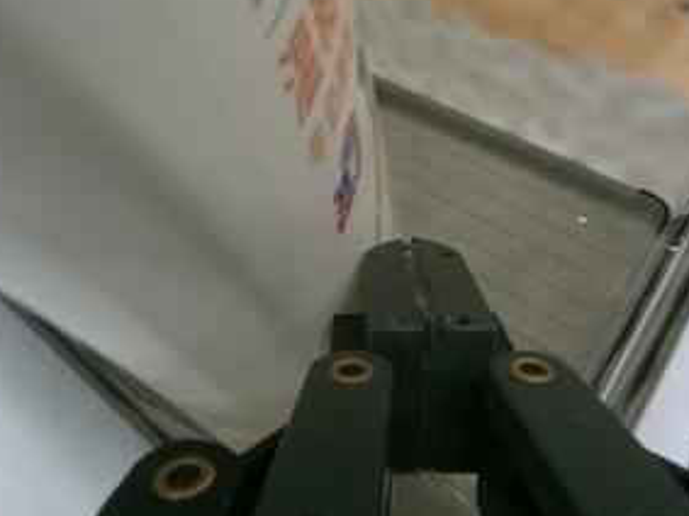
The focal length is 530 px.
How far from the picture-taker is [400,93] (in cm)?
22.0

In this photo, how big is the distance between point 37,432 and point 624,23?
0.215m

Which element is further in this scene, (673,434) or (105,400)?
(105,400)

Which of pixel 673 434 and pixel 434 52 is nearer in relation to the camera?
pixel 673 434

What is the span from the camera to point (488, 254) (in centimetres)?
17.8

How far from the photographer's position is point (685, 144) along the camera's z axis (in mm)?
157

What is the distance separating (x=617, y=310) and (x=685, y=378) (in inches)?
1.04

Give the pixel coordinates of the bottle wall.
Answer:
(125, 144)

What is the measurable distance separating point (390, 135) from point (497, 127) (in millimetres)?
42

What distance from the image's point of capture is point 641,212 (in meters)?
0.176

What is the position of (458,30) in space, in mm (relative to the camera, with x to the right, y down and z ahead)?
(39, -78, 179)

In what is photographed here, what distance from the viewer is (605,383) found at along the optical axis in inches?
5.94

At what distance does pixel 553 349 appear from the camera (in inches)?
6.29

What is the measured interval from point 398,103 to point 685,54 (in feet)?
0.348

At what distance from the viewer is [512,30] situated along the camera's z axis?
16.6 centimetres

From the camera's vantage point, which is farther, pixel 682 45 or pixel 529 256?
pixel 529 256

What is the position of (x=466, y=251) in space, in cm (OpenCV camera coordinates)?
(4.2, -0.2, 18.0)

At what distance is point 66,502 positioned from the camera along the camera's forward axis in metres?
0.160
